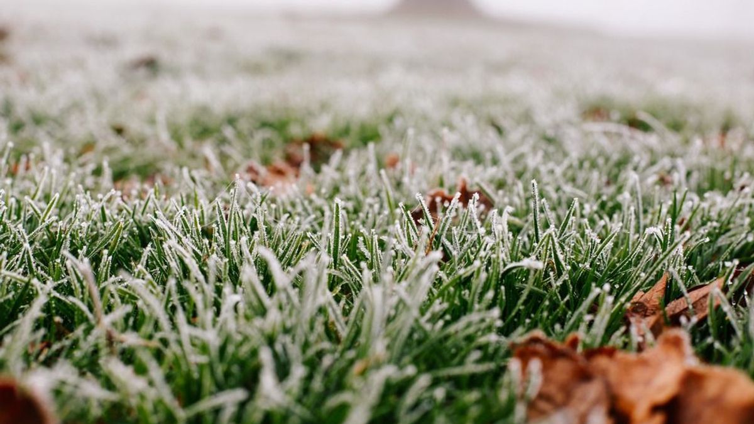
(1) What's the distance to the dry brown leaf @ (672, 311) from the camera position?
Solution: 52.2 cm
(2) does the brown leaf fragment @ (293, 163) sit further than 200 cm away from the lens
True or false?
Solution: false
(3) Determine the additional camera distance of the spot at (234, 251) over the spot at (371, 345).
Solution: 8.3 cm
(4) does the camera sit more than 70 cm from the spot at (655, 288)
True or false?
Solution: false
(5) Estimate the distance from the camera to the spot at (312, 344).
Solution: 47.1 cm
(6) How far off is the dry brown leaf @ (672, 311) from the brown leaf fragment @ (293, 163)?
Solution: 46.3 cm
